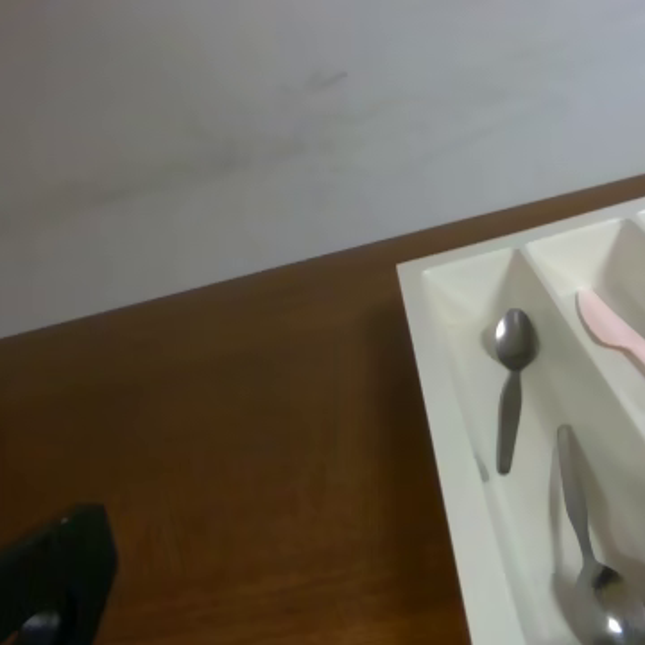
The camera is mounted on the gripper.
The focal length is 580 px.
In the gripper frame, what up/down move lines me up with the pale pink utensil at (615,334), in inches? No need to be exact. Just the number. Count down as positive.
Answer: 4
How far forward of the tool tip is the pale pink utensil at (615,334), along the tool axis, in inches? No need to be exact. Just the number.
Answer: 10
